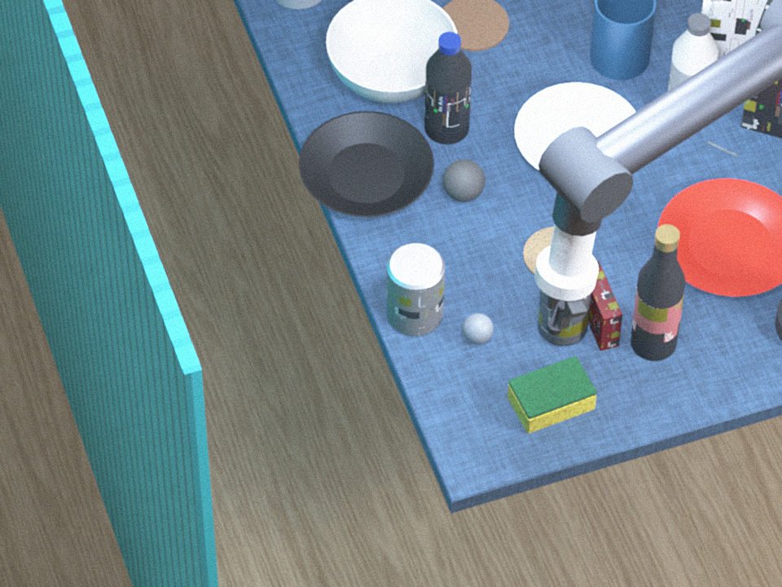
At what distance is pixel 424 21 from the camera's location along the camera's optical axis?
13.920 ft

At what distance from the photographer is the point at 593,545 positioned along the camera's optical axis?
15.315 ft

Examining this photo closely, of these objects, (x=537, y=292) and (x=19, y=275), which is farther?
(x=19, y=275)

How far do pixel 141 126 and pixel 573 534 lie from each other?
3.473 feet

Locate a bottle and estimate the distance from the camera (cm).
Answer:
[448,91], 407.1 cm

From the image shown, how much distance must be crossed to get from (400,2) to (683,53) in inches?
16.53

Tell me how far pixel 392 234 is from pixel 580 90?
0.35m

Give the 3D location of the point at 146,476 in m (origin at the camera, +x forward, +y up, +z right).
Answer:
(4.038, -0.241, -0.322)

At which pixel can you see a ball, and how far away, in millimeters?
[477, 328], 3937 millimeters

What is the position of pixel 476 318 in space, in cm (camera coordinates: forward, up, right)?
(394.3, -3.2, 11.0)

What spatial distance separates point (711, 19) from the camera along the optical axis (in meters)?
4.12

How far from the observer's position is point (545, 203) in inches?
161.55

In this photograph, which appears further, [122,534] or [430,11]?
[122,534]

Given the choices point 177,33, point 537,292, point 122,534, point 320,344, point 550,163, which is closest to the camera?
point 550,163

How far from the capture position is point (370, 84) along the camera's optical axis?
13.838 feet

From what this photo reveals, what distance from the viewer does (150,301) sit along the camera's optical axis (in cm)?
350.8

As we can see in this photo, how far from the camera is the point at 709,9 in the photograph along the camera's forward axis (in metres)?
4.11

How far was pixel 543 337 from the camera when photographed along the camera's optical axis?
3.96 meters

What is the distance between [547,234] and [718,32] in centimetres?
36.9
